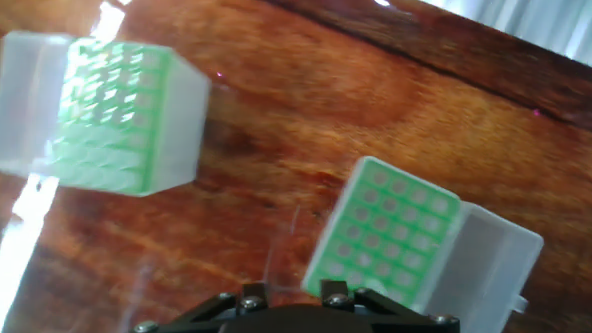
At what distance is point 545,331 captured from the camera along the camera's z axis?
1.624ft

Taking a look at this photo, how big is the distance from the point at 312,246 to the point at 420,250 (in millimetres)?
166

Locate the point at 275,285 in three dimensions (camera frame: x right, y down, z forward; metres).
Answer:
(-0.023, 0.136, 0.517)

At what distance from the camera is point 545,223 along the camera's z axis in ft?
1.614

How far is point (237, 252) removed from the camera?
0.519 meters

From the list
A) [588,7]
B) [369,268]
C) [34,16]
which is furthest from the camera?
[34,16]

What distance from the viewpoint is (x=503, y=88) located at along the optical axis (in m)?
0.491

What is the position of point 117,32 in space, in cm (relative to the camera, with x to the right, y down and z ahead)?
(-20.4, -15.3, 52.2)

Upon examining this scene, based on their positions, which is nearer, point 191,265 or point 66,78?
point 66,78

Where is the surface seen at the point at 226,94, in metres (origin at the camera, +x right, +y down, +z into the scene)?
(-0.079, -0.082, 0.515)

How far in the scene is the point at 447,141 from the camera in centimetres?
49.7

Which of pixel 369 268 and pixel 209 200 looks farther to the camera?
pixel 209 200

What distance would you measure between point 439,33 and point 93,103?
358 millimetres

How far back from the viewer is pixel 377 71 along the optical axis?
0.501 metres

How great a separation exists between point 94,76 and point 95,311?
0.294 m

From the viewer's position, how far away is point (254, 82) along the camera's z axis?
0.512 metres

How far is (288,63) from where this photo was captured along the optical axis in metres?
0.508

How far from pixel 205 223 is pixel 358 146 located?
7.71 inches

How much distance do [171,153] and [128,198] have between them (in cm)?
13.6

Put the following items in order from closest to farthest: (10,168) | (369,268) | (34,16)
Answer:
(369,268), (10,168), (34,16)

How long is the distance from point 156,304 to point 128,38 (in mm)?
307

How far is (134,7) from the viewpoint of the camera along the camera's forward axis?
0.519 metres

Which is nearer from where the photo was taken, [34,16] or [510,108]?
[510,108]
